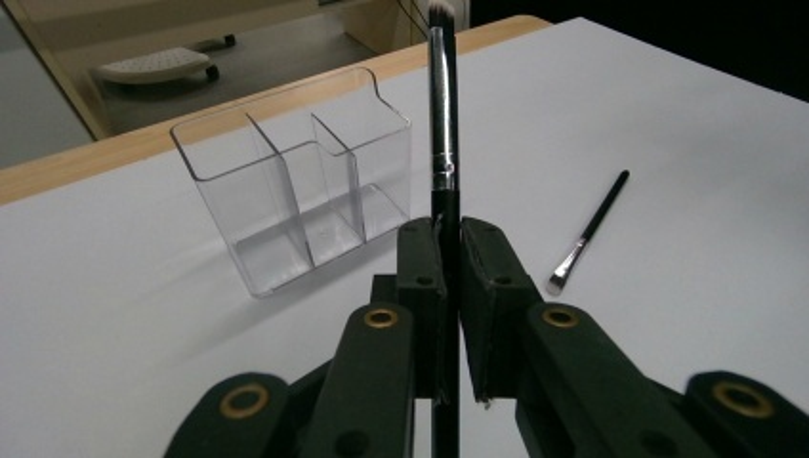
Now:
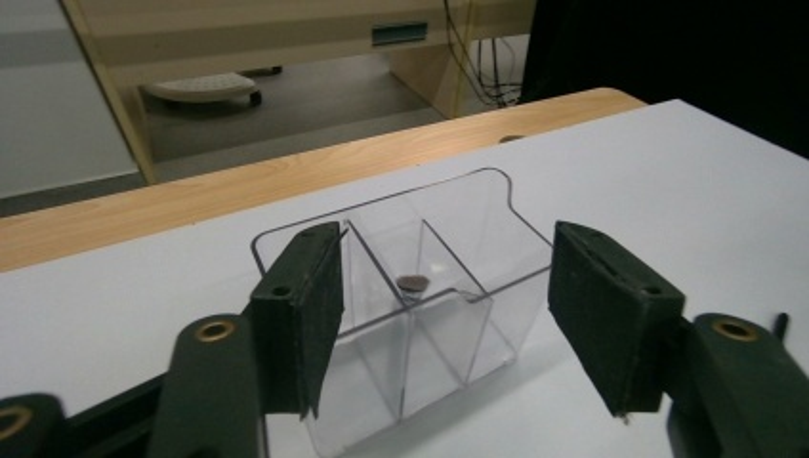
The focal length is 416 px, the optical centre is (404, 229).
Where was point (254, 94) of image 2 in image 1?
[210, 69]
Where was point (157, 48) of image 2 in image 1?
[101, 28]
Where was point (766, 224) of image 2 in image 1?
[632, 109]
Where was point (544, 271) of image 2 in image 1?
[398, 133]
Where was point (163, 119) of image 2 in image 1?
[122, 103]
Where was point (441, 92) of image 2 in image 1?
[395, 46]
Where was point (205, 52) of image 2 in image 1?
[150, 28]
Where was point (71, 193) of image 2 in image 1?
hidden
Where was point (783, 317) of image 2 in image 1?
[625, 174]
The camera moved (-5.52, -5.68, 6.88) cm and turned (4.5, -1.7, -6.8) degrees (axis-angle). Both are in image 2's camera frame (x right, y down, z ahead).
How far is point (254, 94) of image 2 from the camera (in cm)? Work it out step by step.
Same point in image 1: (210, 69)
Lens distortion: small
Corrected for the turn = (210, 69) rotated by (-4.5, 1.7, 6.8) degrees = (247, 87)
Shift in x = 247 − 254 = -7 px, too small to triangulate
Depth ≈ 174.8 cm
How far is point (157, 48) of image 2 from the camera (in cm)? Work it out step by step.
Same point in image 1: (101, 28)
Lens distortion: small
Corrected for the turn = (101, 28) rotated by (-4.5, 1.7, 6.8) degrees = (152, 39)
Shift in y = 39 − 48 = -9 px, too small to triangulate
Depth ≈ 112.6 cm
